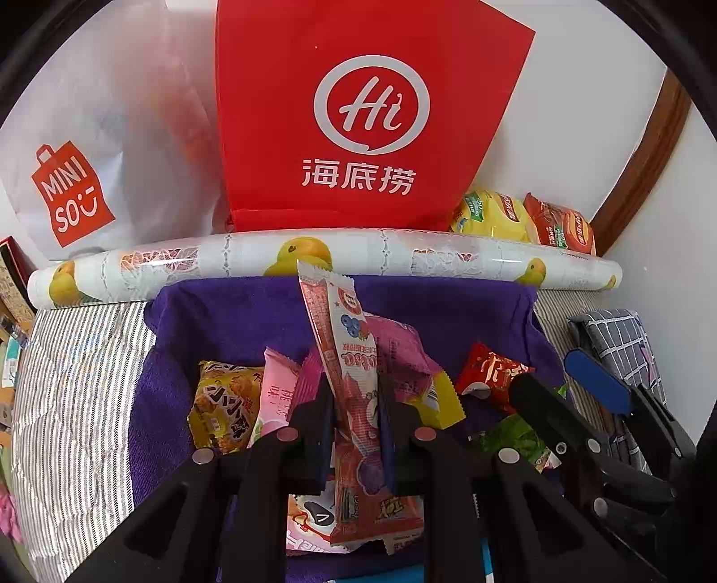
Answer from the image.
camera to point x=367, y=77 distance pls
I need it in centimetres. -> 13.6
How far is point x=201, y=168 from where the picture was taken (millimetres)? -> 196
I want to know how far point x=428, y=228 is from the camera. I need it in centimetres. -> 26.7
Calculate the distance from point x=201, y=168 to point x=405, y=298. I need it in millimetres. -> 219
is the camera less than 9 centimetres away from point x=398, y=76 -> No.
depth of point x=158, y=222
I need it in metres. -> 0.186
